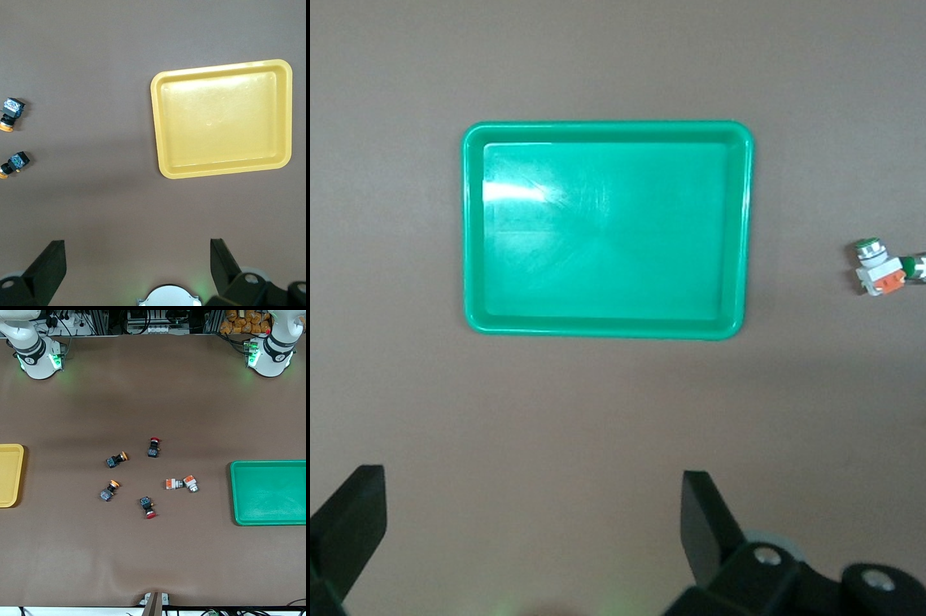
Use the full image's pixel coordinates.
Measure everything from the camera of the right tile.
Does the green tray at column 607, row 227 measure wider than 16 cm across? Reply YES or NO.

YES

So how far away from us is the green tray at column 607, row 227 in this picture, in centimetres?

61.5 cm

